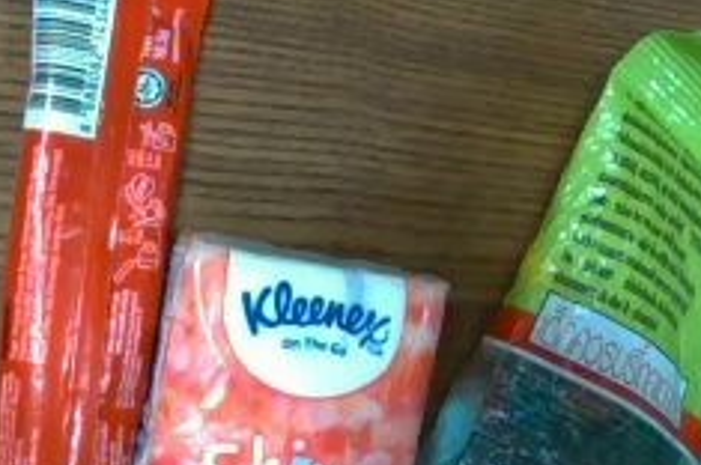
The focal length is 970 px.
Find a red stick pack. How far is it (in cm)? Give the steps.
Position in the image: (120, 10)
Edge pixels: (1, 318), (152, 336)
Size in pixels = sqrt((152 - 1)^2 + (336 - 318)^2) = 152 px
Actual size ≈ 2.8 cm
Depth = focal length * actual size / size in pixels = 970 * 2.8 / 152 = 17.9 cm
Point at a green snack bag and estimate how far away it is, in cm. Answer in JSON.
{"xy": [556, 460], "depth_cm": 20.6}
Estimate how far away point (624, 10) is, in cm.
23.7
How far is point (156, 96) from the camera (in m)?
0.190
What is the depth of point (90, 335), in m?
0.183
